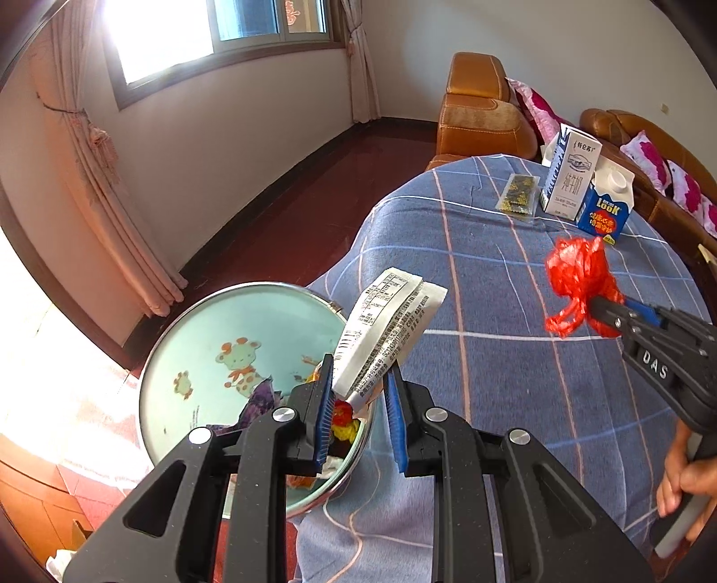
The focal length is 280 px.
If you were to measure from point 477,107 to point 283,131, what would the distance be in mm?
1089

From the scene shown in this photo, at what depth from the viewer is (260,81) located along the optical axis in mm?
1056

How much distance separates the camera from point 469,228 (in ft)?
0.941

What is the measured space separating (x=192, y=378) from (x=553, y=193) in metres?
0.512

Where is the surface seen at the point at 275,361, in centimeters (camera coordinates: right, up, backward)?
(-11.2, -9.0, -35.3)

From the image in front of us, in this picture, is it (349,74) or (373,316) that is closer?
(373,316)

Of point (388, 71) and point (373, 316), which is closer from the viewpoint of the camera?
point (373, 316)

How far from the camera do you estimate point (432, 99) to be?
1950 millimetres

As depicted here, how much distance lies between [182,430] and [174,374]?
0.061 metres

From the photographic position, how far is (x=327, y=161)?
1.877m

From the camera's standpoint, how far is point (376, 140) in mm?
2137

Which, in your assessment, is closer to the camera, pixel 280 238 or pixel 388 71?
pixel 280 238

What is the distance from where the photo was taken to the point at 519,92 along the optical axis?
2.936ft

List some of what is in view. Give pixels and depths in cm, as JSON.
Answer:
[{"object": "orange leather sofa", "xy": [480, 112], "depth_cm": 85.5}, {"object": "light-blue enamel basin", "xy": [215, 332], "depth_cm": 27.7}, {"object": "white printed wrapper", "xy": [388, 328], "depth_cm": 11.6}]

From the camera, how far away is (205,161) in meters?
0.985

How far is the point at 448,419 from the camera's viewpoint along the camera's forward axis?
0.076 meters

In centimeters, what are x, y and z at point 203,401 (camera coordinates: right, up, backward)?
(-18.6, -12.8, -27.7)

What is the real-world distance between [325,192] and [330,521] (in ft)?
5.317
